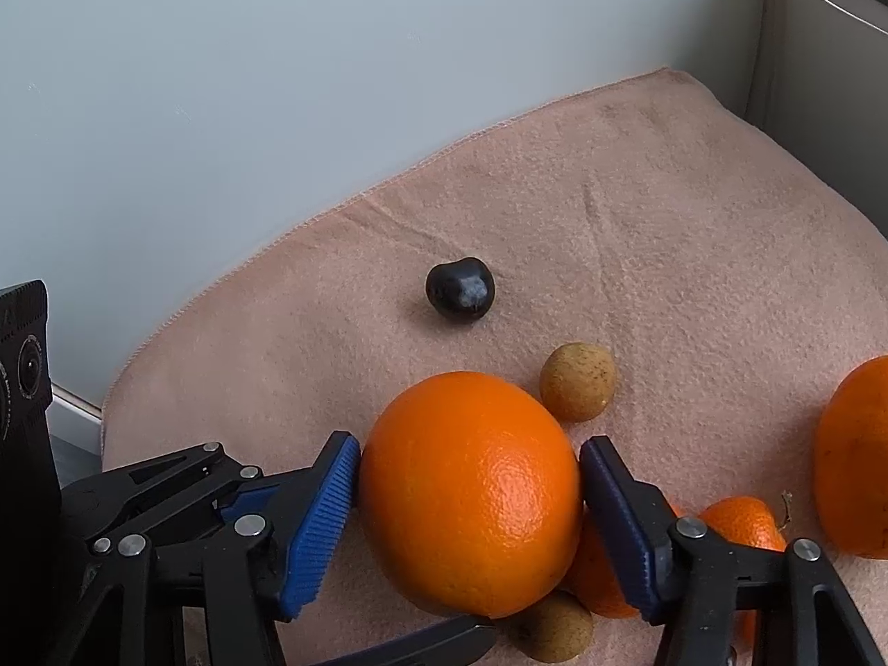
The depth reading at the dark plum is 17 cm.
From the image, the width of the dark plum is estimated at 3 cm.
